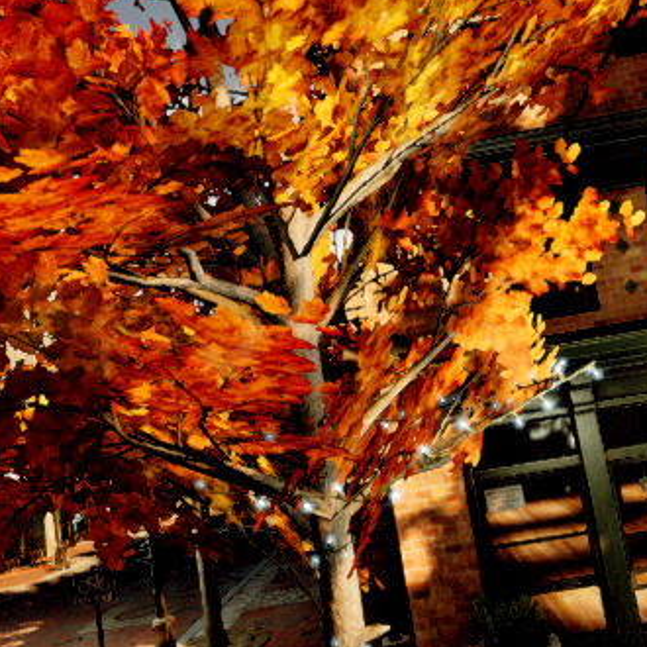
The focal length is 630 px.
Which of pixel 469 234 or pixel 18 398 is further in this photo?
pixel 469 234

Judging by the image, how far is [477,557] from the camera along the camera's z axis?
6.83 metres

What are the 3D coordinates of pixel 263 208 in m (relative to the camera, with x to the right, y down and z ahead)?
(-0.19, -0.38, 2.12)

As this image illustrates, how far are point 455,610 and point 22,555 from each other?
80.4 feet

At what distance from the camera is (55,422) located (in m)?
1.97

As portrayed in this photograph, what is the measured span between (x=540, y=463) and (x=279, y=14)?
6184 mm

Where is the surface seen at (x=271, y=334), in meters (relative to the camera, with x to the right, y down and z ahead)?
(-0.11, 0.03, 1.45)

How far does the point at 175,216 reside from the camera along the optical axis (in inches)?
93.3

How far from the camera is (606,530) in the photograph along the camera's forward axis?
6.66 m

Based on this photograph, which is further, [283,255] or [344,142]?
[344,142]

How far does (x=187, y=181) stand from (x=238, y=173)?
18 centimetres

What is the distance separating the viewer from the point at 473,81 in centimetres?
365

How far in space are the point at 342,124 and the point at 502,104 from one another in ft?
13.2

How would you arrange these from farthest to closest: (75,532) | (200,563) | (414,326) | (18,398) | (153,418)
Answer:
(75,532)
(200,563)
(414,326)
(153,418)
(18,398)

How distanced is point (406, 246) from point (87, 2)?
4488mm

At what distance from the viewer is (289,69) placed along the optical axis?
6.97 ft

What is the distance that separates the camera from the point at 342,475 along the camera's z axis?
339cm

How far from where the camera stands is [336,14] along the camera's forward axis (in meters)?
2.03

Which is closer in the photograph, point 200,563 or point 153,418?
point 153,418

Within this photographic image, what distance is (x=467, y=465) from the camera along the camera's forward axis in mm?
6996

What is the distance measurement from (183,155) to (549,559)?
12464 millimetres

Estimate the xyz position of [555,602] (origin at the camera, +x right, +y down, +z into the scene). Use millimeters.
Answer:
(3745, 4484, 9577)

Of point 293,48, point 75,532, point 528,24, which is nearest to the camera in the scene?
point 293,48
